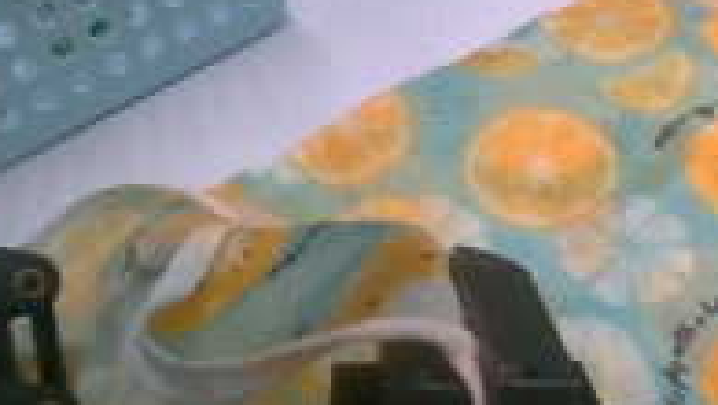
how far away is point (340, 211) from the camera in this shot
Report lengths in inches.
It's about 10.8 in away.
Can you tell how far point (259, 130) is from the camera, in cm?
It's 30.8 cm away.
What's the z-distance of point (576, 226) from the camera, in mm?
257 mm.
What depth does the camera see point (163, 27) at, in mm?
Depth: 308 mm.
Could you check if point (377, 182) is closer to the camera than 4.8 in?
No.
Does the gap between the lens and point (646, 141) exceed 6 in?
Yes.
